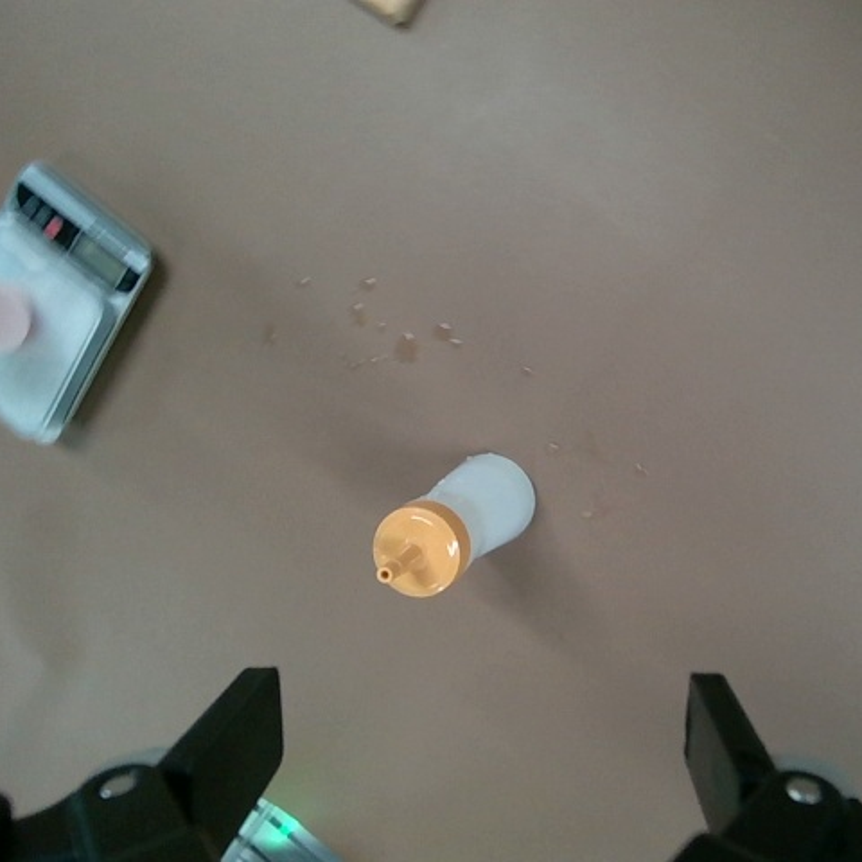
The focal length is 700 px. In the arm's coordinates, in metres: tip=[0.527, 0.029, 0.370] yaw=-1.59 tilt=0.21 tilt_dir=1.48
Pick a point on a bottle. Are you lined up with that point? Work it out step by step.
Bottle: pixel (482, 503)
Spot straight below the gripper: (618, 463)
Error right in the image ≈ -0.081 m
Error up in the image ≈ -0.015 m
Image right, in the arm's axes = (cos(yaw), sin(yaw)) = (cos(-1.59), sin(-1.59)) = (-0.019, -1.000)
Image up, in the arm's axes = (-sin(yaw), cos(yaw)) = (1.000, -0.019)
Move = error right * image right + error up * image up = -0.081 * (-0.019, -1.000) + (-0.015) * (1.000, -0.019) = (-0.013, 0.081) m
Target = tip + move = (0.527, 0.029) + (-0.013, 0.081) = (0.514, 0.110) m
Distance to move = sqrt((-0.013)^2 + 0.081^2) = 0.082 m
Lined up (within 0.02 m)? 0.082 >= 0.02, so no
